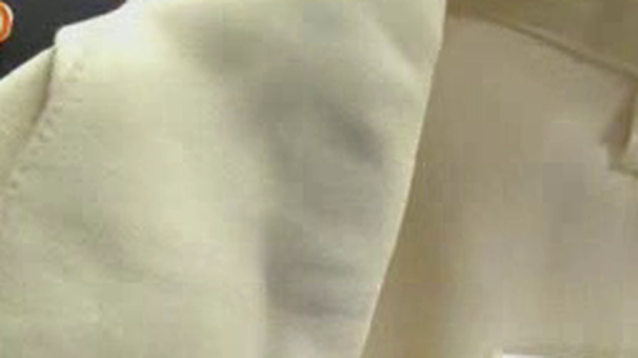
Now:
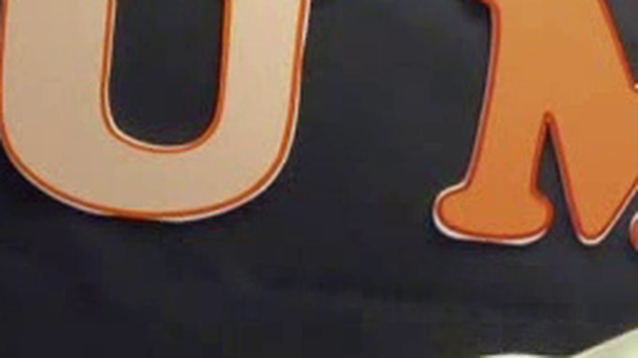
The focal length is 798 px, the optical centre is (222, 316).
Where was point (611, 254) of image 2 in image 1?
hidden
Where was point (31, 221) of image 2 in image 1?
out of view
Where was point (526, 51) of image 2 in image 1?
hidden
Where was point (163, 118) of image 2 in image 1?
out of view
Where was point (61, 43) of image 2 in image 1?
out of view
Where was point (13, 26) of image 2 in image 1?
out of view
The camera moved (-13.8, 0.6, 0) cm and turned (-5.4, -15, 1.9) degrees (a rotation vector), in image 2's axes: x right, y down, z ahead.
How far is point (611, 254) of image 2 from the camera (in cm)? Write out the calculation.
In image 1: hidden, so can't triangulate
Estimated depth ~ 72.2 cm
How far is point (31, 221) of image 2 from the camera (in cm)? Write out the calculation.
In image 1: out of view, so can't triangulate
Estimated depth ~ 77.3 cm
